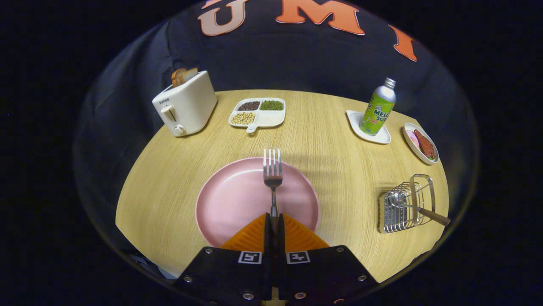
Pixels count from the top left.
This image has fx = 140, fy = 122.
**Question:** I need to know if the pink plate at (230, 199) is closer than 12 cm to the camera.
**Answer:** No

**Question:** I need to know if the spot at (267, 260) is closer than 3.1 cm to the camera.
**Answer:** No

**Question:** I need to know if the spot at (333, 134) is closer than 80 cm to the camera.
**Answer:** Yes

**Question:** I need to know if the spot at (315, 71) is closer than 80 cm to the camera.
**Answer:** Yes

**Question:** I need to know if the spot at (314, 119) is closer than 30 cm to the camera.
**Answer:** No

**Question:** I need to know if the spot at (385, 171) is closer than 52 cm to the camera.
**Answer:** Yes

**Question:** Depth to the spot at (237, 200), please. Measure in centimeters.
**Answer:** About 22.9 cm

**Question:** Estimate the distance between the camera and the spot at (382, 224). Measure in centimeters.
**Answer:** About 16.4 cm

